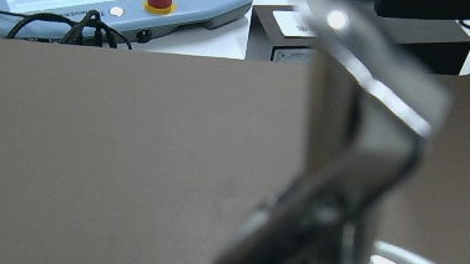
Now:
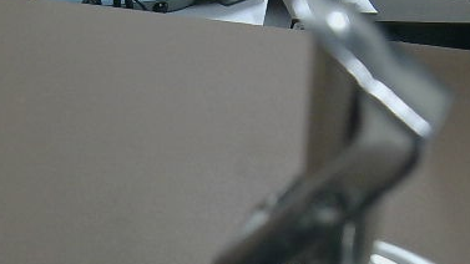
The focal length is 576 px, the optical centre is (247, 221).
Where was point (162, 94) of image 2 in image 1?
[140, 136]
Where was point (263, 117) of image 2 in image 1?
[241, 156]
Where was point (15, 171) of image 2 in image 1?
out of view
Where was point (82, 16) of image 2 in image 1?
[62, 58]
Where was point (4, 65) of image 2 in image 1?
out of view
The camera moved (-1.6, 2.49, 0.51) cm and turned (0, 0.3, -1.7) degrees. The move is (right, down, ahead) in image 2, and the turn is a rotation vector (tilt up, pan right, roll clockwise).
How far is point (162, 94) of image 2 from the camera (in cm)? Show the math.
Same point in image 1: (140, 136)
Lens distortion: small
Without the rotation = (140, 136) rotated by (0, -0.3, 1.7) degrees = (139, 133)
Disparity in y = 133 − 94 = 39 px
Pixels from centre = 133 − 221 = -88 px
Depth = (focal length × move down − pixels from centre × move ahead) / disparity = (576 × 2.49 − (-88) × 0.51) / 39 = (1434.24 − (-44.88)) / 39 = 1479.12 / 39 = 37.9 cm
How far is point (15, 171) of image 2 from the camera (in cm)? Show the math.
Same point in image 1: out of view, so can't triangulate
Estimated depth ≈ 31.8 cm
